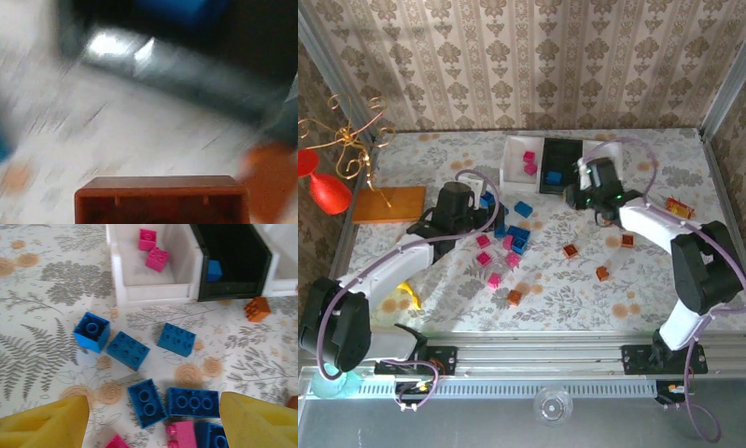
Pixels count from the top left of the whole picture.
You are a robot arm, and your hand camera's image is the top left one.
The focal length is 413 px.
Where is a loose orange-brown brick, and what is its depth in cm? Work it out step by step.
Position in the image: (272, 181)
Endpoints: (244, 168), (292, 196)
Apparent size = √((292 − 244)² + (196 − 168)²) = 56 px
Real size ≈ 2.1 cm
Depth = focal length × real size / apparent size = 413 × 2.1 / 56 = 15.5 cm
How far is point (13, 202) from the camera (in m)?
0.213
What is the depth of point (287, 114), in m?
0.157
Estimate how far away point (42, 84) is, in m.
0.232
